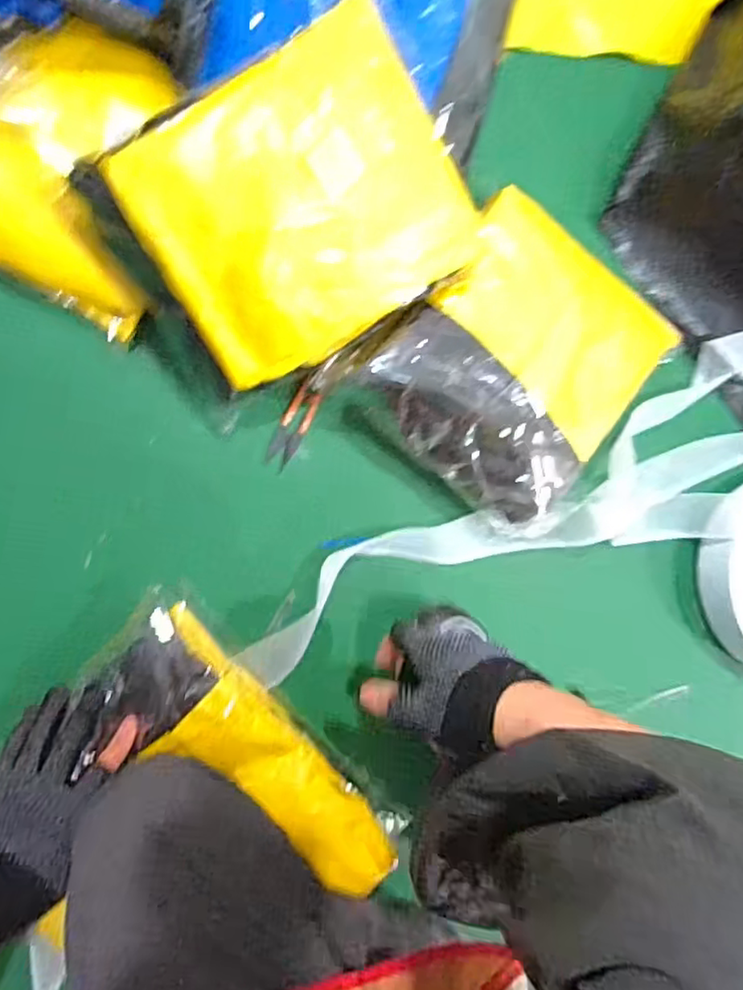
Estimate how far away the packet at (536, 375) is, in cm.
58.8
